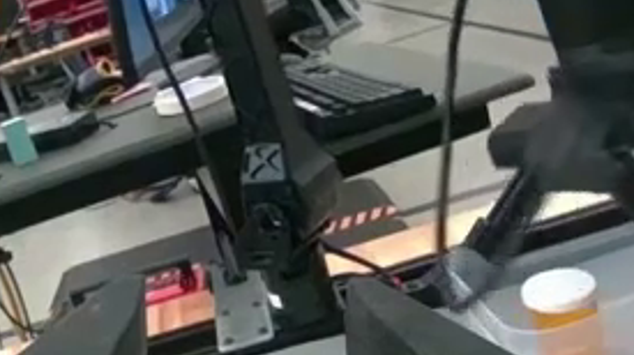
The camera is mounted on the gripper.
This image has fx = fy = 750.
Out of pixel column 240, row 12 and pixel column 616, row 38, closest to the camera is pixel column 616, row 38.
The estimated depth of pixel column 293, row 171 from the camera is 602 mm.
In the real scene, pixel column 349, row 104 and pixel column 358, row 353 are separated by 900 mm, point to point.
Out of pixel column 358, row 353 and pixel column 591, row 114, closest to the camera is pixel column 358, row 353.
